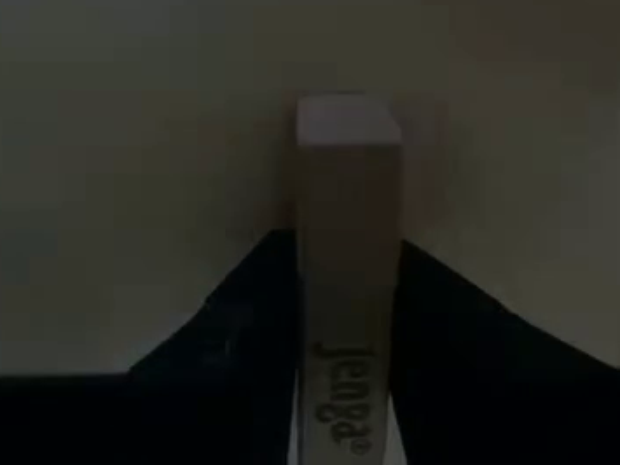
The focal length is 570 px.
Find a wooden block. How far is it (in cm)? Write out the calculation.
Location: (348, 135)
Endpoints: (303, 280), (395, 280)
Size in pixels = 395 − 303 = 92 px
Real size ≈ 1.3 cm
Depth = focal length × real size / size in pixels = 570 × 1.3 / 92 = 8.1 cm
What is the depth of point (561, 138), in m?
0.097
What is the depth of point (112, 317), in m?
0.110
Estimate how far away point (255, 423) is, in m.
0.057
